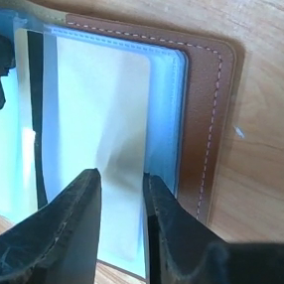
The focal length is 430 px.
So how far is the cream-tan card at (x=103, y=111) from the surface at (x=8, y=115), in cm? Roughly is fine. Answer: 5 centimeters
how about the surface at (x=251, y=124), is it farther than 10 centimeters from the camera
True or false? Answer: True
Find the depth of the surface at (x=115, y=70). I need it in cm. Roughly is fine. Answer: 14 centimeters
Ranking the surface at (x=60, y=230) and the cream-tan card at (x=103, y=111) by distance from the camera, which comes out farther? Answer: The cream-tan card at (x=103, y=111)
